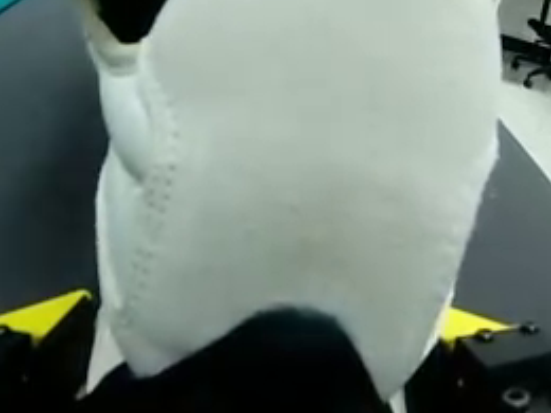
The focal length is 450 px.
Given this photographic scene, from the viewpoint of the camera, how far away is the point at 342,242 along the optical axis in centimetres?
6.7

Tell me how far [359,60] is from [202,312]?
0.156 feet

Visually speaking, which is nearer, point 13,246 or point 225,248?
point 225,248

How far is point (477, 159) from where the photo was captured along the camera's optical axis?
0.07m

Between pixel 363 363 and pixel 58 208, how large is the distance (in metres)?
0.13

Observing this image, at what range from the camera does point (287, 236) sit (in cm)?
6.8

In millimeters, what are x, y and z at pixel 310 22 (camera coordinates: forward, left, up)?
(58, -5, 25)

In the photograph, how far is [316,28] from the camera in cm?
5.8

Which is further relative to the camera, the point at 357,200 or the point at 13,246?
the point at 13,246

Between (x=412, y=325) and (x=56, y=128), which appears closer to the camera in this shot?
(x=412, y=325)

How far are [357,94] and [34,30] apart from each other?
1.049 feet

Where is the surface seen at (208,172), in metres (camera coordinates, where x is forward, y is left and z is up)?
(0.067, 0.010, 0.005)

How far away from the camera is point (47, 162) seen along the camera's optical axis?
0.583 feet

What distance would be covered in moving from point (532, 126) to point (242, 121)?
2.59m

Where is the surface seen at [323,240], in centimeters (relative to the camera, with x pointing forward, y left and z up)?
(6.8, -0.7, -0.5)

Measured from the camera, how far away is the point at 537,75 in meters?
2.68

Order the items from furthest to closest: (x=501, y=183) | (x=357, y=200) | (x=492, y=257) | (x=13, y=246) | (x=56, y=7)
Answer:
(x=56, y=7), (x=501, y=183), (x=492, y=257), (x=13, y=246), (x=357, y=200)

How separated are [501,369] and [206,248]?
59 mm

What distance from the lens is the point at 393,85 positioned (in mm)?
60

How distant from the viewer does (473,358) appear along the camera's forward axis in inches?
3.07

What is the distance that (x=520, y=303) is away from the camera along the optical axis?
0.16 m

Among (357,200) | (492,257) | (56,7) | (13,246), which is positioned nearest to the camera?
(357,200)

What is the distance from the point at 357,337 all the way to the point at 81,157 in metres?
0.15
